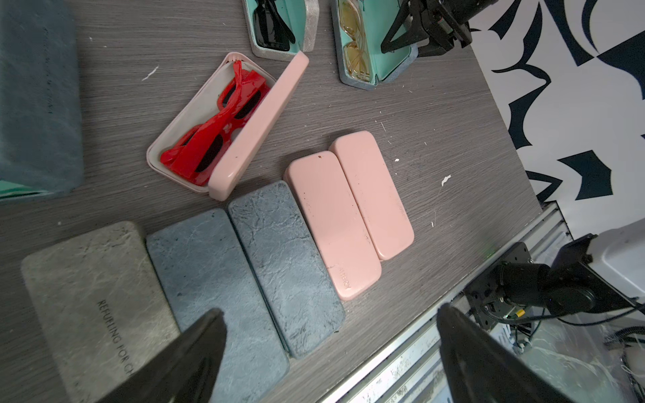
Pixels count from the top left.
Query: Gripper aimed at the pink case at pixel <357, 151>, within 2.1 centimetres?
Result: No.
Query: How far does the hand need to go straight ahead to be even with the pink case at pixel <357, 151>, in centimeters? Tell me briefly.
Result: Still 23.1 centimetres.
